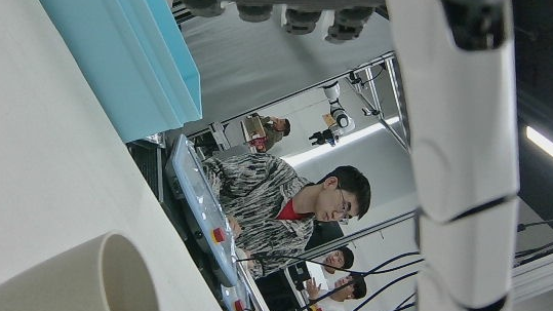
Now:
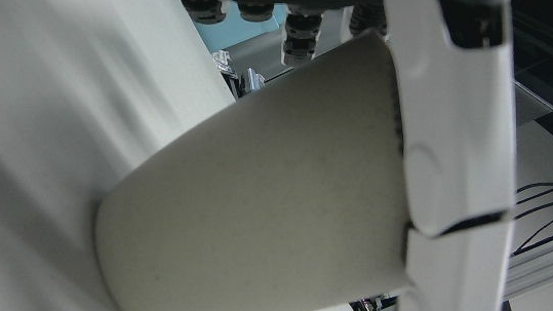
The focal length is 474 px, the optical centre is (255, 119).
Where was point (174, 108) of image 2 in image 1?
[119, 204]
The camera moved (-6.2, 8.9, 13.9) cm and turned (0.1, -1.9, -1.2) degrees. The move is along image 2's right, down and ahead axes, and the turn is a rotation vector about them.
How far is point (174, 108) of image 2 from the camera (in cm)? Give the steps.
In image 1: (119, 204)
Lens distortion: small
Corrected for the turn = (119, 204) rotated by (-0.1, 1.9, 1.2) degrees = (134, 201)
Parallax in y = 201 - 108 = 93 px
Pixels from centre = 201 - 119 = 82 px
Depth = (focal length * move down - pixels from centre * move ahead) / parallax = (474 * 8.9 - 82 * 13.9) / 93 = (4218.6 - 1139.8) / 93 = 3078.8 / 93 = 33.1 cm
